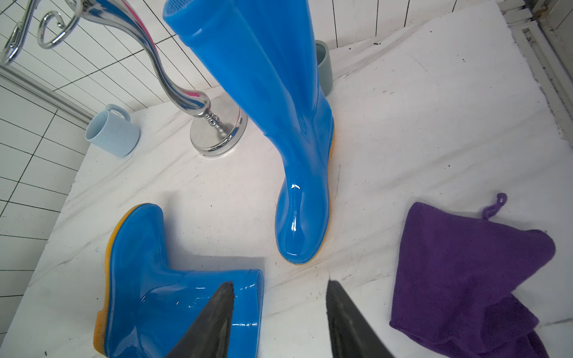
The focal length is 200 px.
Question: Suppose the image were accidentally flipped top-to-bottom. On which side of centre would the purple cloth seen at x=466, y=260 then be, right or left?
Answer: right

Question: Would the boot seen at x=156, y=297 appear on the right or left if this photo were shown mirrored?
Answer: right

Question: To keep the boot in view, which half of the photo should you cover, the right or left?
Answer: right

